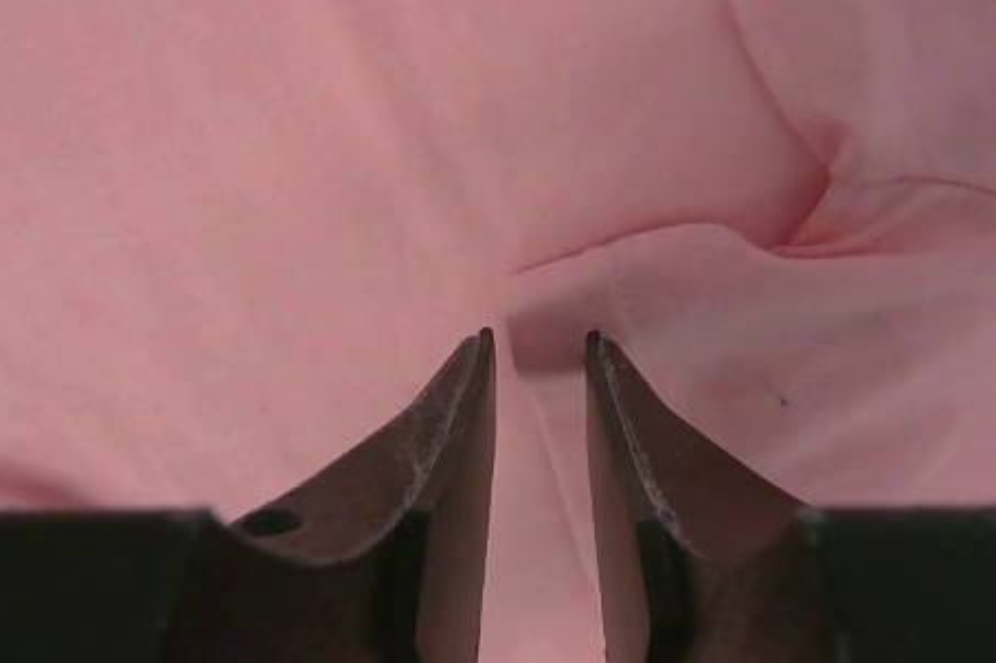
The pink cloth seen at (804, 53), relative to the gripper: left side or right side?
Right.
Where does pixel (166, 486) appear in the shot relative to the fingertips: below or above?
Below.
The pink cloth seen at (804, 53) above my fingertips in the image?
Yes.
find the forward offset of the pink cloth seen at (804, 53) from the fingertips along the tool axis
0.041 m.
